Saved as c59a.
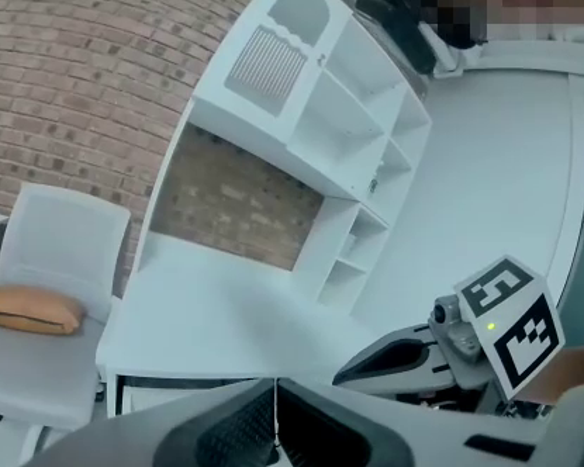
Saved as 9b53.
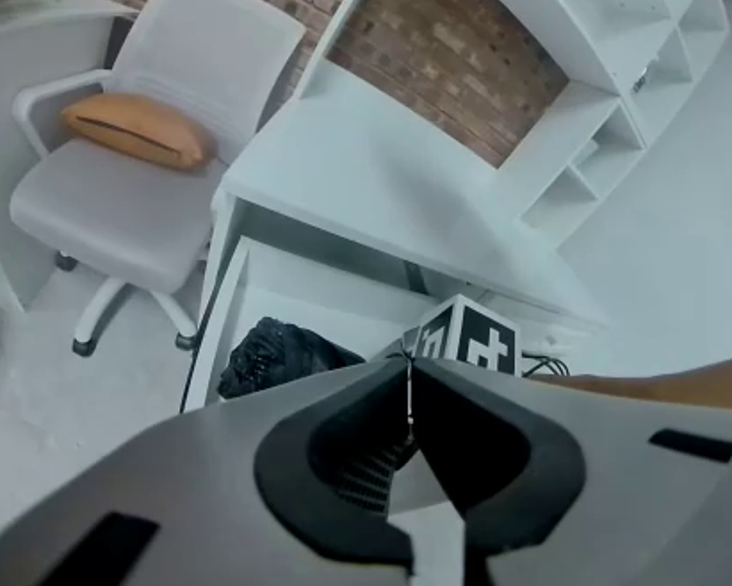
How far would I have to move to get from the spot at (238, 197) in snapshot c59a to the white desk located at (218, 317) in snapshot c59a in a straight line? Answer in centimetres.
57.7 cm or so.
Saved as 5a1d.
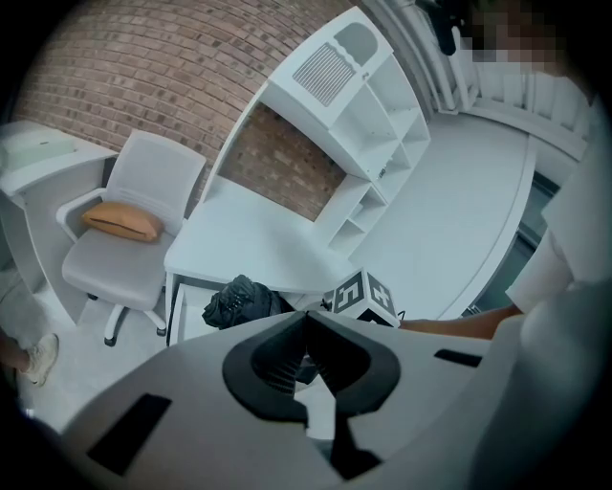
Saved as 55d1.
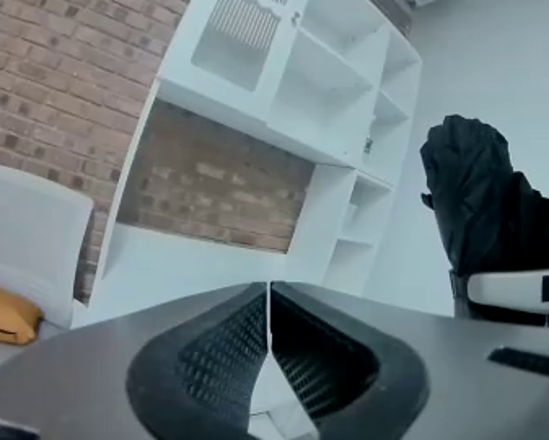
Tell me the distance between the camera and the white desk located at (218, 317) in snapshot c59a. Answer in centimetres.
47.6 cm or so.
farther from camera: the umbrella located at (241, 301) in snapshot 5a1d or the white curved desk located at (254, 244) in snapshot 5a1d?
I'd go with the white curved desk.
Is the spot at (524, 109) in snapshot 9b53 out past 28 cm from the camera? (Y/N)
Y
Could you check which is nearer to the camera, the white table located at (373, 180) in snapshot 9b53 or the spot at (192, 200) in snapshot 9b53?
The white table located at (373, 180) in snapshot 9b53 is in front.
